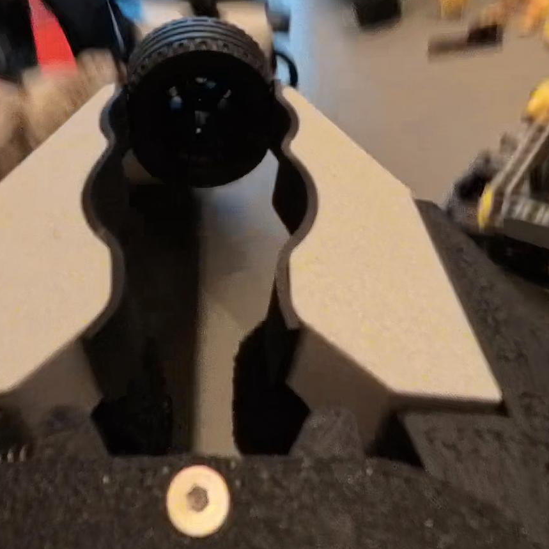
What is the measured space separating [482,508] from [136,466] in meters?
0.034

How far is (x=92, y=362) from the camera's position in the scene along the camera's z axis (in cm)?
7.2

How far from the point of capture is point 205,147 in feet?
0.425

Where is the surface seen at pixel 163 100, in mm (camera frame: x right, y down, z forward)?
(-28, -44, 120)

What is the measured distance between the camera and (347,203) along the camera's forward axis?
9.5cm

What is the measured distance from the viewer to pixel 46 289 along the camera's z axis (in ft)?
0.247

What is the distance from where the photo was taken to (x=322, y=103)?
424 mm

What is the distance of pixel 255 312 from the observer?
29.9cm

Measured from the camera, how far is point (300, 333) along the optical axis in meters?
0.076

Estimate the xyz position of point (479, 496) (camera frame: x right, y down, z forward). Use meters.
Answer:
(0.020, 0.021, 0.064)

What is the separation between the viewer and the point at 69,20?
1078mm

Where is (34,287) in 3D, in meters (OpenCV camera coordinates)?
(-0.036, 0.001, 0.075)

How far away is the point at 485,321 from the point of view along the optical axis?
0.080 m
